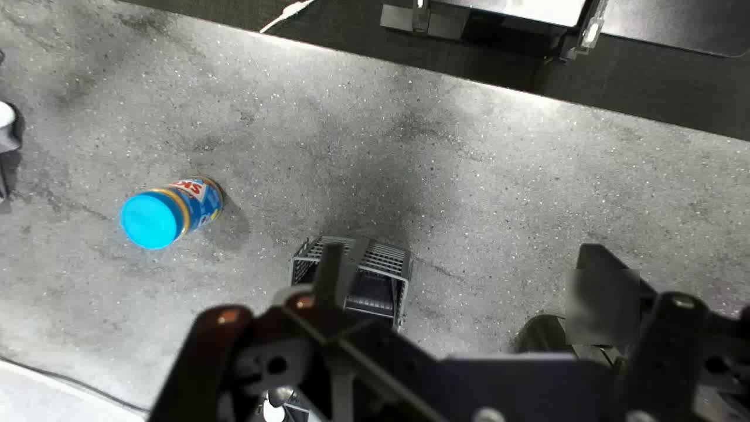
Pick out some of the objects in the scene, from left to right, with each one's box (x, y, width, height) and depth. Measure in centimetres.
1. white and gray object: [0, 101, 20, 102], 67.0 cm
2. white cable: [0, 360, 144, 62], 79.1 cm
3. blue peanut butter jar: [121, 177, 103, 72], 53.2 cm
4. gray plastic basket: [291, 236, 121, 95], 60.1 cm

